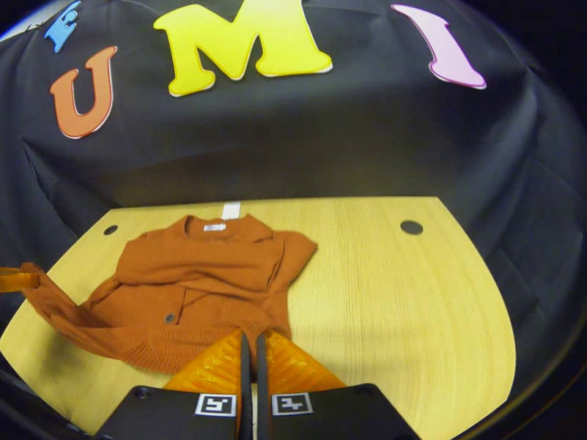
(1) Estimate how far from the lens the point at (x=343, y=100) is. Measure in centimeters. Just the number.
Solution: 42.5
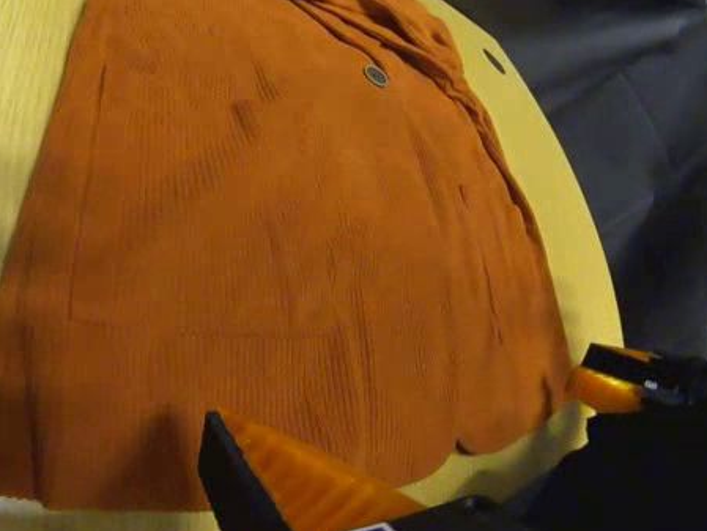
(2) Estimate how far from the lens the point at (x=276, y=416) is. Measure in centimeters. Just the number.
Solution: 19.9
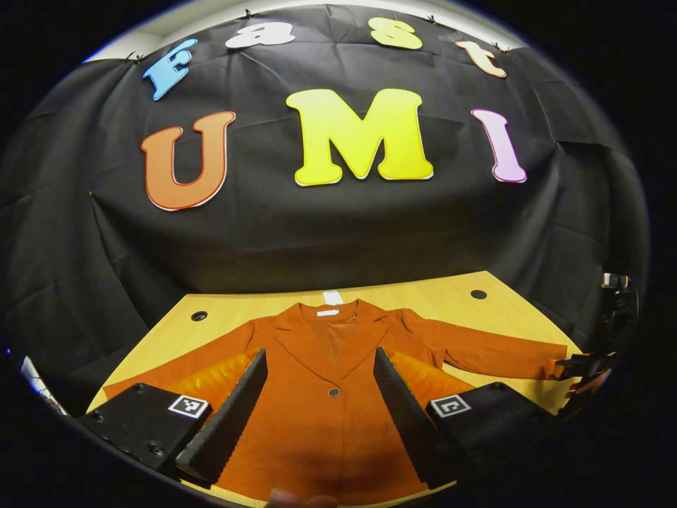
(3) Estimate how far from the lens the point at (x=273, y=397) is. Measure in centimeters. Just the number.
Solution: 29.7
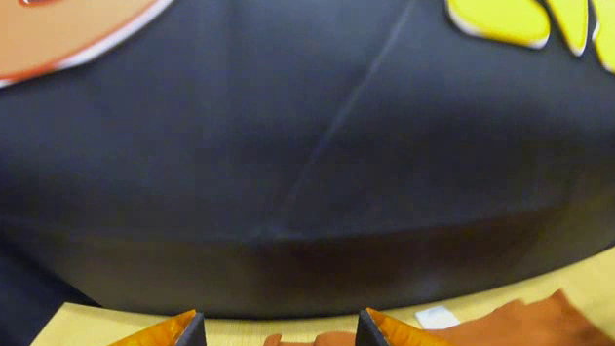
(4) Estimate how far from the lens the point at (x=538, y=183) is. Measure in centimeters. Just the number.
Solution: 25.1
